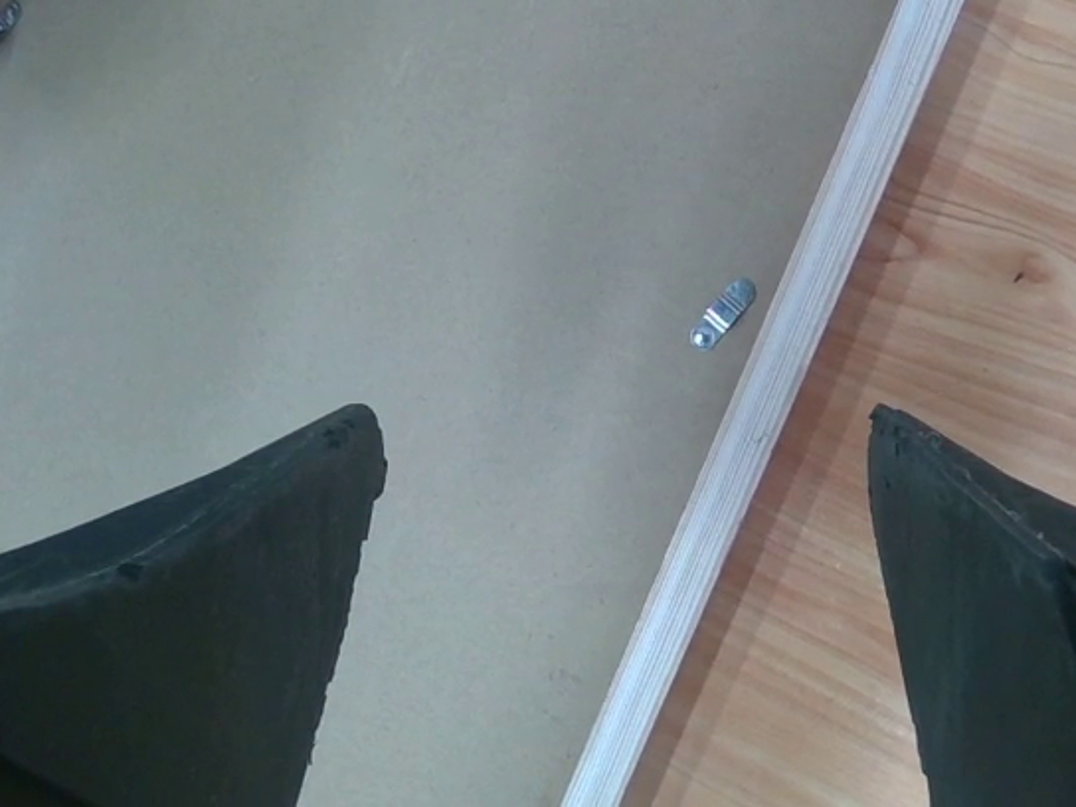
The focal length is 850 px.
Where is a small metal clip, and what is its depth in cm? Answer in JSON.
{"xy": [728, 307], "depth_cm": 24.3}
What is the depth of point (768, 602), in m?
0.244
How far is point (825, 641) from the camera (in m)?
0.241
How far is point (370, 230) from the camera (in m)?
0.273
